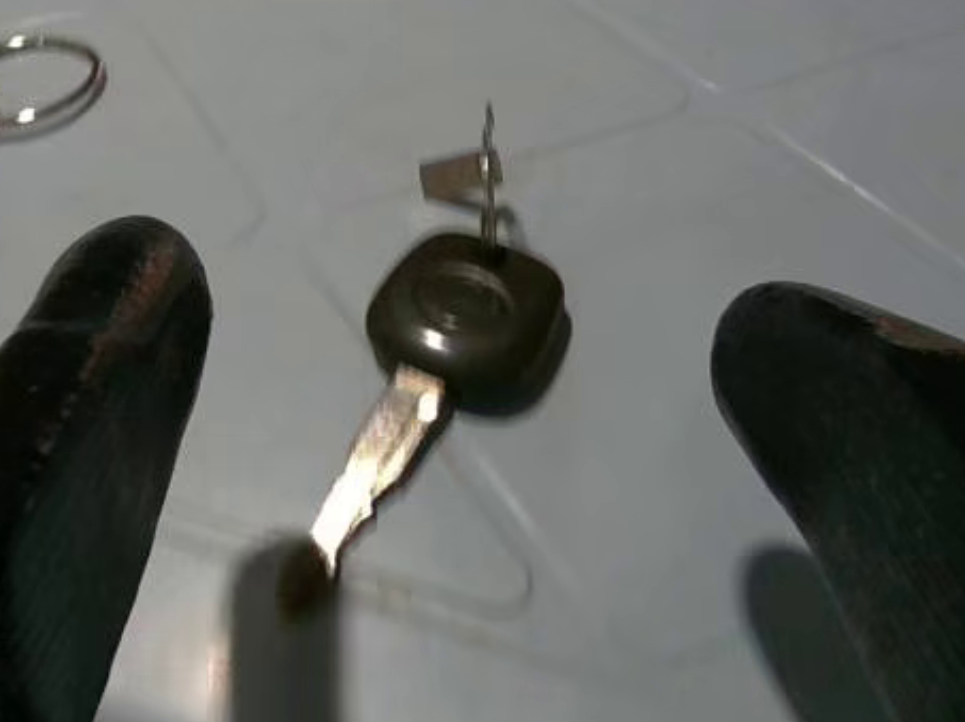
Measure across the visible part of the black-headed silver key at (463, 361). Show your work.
True span ≈ 3.4 cm
Opposite edges: (366, 324), (541, 392)
Apparent span = √((541 - 366)² + (392 - 324)²) = 188 px
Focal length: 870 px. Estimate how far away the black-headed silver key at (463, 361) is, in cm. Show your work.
Depth = focal length × true span / apparent span = 870 × 3.4 / 188 = 15.7 cm
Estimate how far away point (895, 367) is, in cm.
7.5
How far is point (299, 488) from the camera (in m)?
0.146
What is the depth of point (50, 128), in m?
0.215
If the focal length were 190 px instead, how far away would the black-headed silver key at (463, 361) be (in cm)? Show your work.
Depth = focal length × true span / apparent span = 190 × 3.4 / 188 = 3.4 cm
